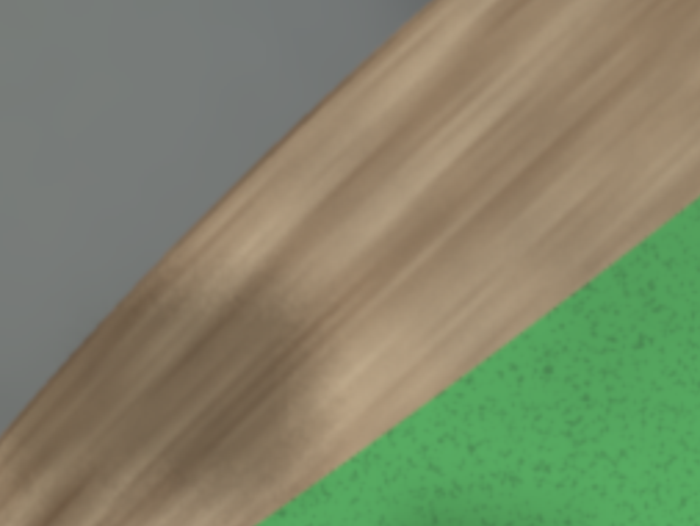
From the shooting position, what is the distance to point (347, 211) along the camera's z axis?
181 millimetres

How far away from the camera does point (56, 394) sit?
196 mm

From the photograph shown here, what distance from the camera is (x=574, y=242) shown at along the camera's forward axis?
17.3 cm

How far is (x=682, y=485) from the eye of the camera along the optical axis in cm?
17.1

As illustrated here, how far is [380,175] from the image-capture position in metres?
0.180
